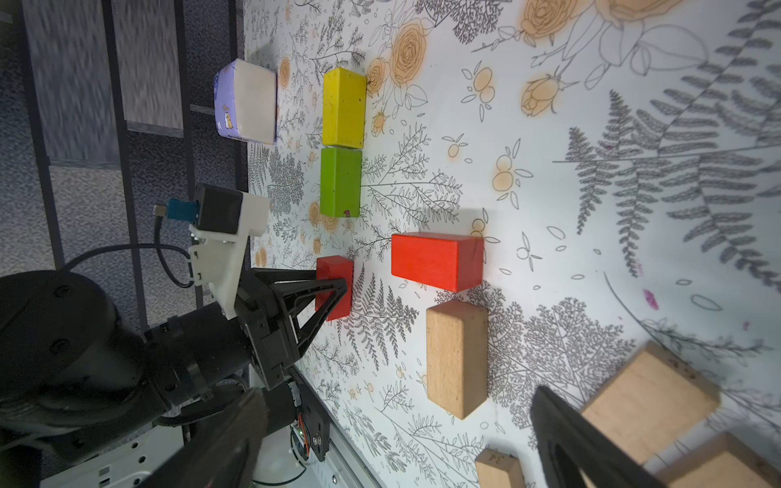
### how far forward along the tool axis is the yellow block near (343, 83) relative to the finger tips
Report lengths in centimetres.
21.1 centimeters.

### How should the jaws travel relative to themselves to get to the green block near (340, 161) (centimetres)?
Left by 5.3 centimeters, then up by 4.0 centimeters, then forward by 19.8 centimeters.

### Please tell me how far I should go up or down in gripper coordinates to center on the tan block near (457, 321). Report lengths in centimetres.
Down by 2.2 centimeters.

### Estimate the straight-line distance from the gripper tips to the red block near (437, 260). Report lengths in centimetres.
9.0 centimeters.

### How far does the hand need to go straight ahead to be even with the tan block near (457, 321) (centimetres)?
6.5 centimeters.

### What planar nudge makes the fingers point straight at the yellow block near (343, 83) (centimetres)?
Left by 4.7 centimeters, then up by 9.9 centimeters.

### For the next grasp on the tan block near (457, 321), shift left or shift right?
Right.

